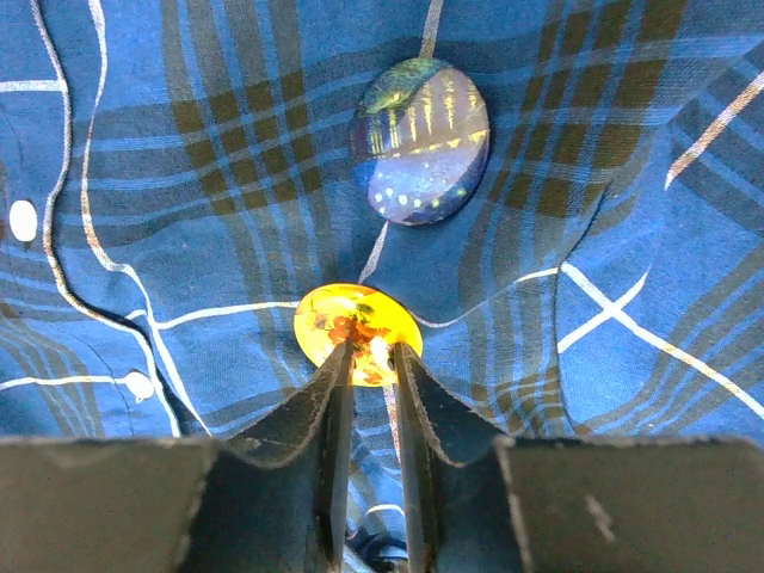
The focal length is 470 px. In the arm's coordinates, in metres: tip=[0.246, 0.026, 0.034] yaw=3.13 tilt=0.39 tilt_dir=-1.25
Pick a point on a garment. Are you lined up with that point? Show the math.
Garment: at (587, 301)
Spot straight below the gripper: (373, 352)
Error right in the image ≈ 0.064 m
Error up in the image ≈ 0.019 m
Image right, in the arm's axes = (cos(yaw), sin(yaw)) = (cos(3.13), sin(3.13)) = (-1.000, 0.012)
Image up, in the arm's axes = (-sin(yaw), cos(yaw)) = (-0.012, -1.000)
Move = error right · image right + error up · image up = 0.064 · (-1.000, 0.012) + 0.019 · (-0.012, -1.000) = (-0.064, -0.018) m
Goal = tip + move = (0.246, 0.026) + (-0.064, -0.018) = (0.182, 0.008) m
Distance to move = √((-0.064)² + (-0.018)²) = 0.066 m
Lined up (within 0.02 m)? 0.066 ≥ 0.02, so no
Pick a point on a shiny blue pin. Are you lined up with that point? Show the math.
Shiny blue pin: at (420, 122)
Spot straight below the gripper: (373, 352)
Error right in the image ≈ 0.013 m
Error up in the image ≈ 0.070 m
Image right, in the arm's axes = (cos(yaw), sin(yaw)) = (cos(3.13), sin(3.13)) = (-1.000, 0.012)
Image up, in the arm's axes = (-sin(yaw), cos(yaw)) = (-0.012, -1.000)
Move = error right · image right + error up · image up = 0.013 · (-1.000, 0.012) + 0.070 · (-0.012, -1.000) = (-0.014, -0.070) m
Goal = tip + move = (0.246, 0.026) + (-0.014, -0.070) = (0.232, -0.044) m
Distance to move = √((-0.014)² + (-0.070)²) = 0.071 m
Lined up (within 0.02 m)? 0.071 ≥ 0.02, so no
